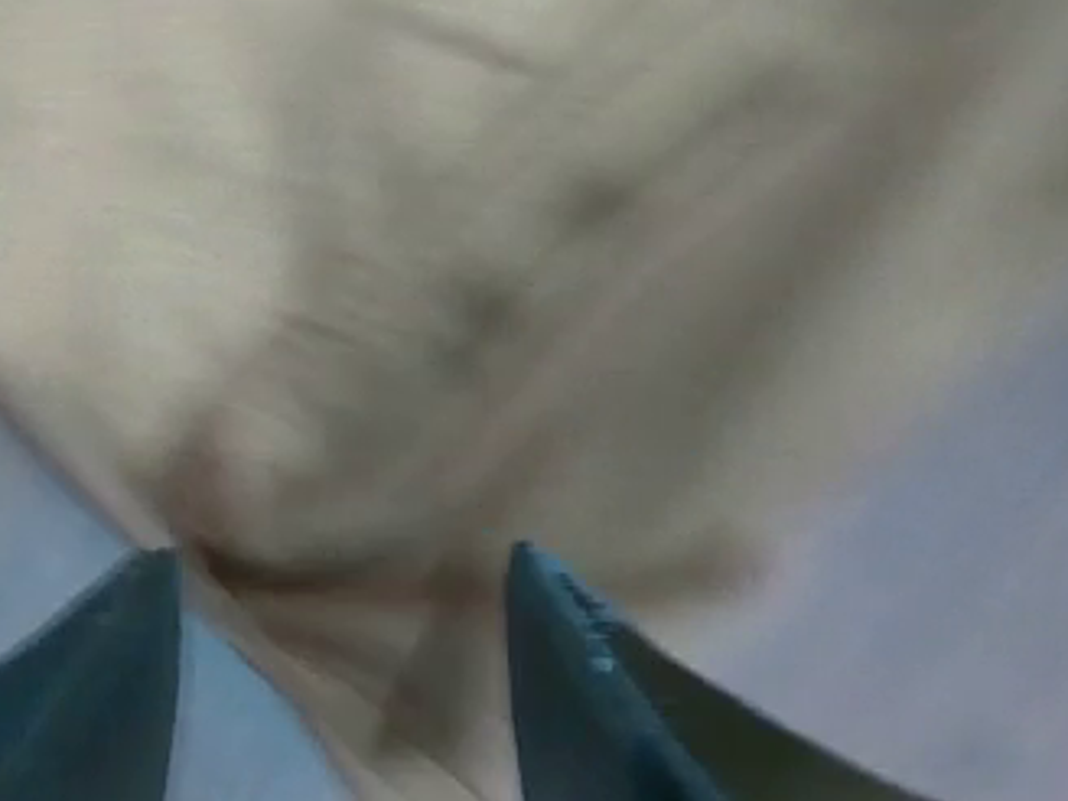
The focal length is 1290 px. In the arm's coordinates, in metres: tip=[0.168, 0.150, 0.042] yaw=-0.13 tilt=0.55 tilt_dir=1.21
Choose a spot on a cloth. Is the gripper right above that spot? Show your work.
Cloth: at (450, 92)
Going straight down, the gripper lands at: (305, 454)
Gap right in the image: about 0.021 m
Gap up in the image: about 0.051 m
Image right, in the arm's axes = (cos(yaw), sin(yaw)) = (cos(-0.13), sin(-0.13)) = (0.992, -0.130)
Image up, in the arm's axes = (-sin(yaw), cos(yaw)) = (0.130, 0.992)
Move = gap right * image right + gap up * image up = 0.021 * (0.992, -0.130) + 0.051 * (0.130, 0.992) = (0.027, 0.048) m
Goal = tip + move = (0.168, 0.150) + (0.027, 0.048) = (0.195, 0.198) m
Distance to move = sqrt(0.027^2 + 0.048^2) = 0.055 m
Lined up (within 0.02 m)? 0.055 >= 0.02, so no
